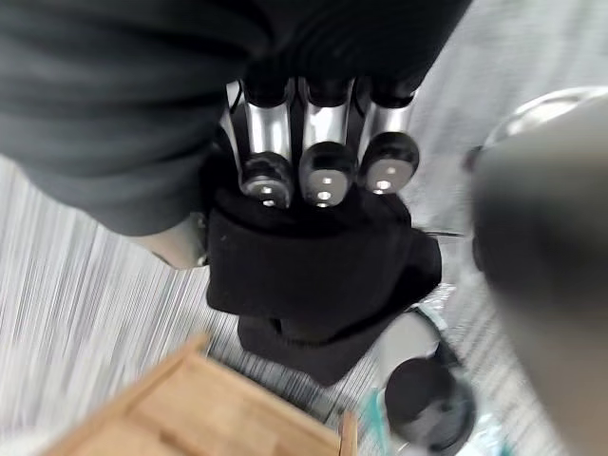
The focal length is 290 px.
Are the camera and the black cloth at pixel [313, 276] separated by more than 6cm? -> Yes
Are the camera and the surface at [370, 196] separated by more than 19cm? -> No
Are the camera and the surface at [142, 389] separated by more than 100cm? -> No
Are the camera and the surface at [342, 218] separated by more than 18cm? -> No
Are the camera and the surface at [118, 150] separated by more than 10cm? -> No
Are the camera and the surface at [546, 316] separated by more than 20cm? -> No
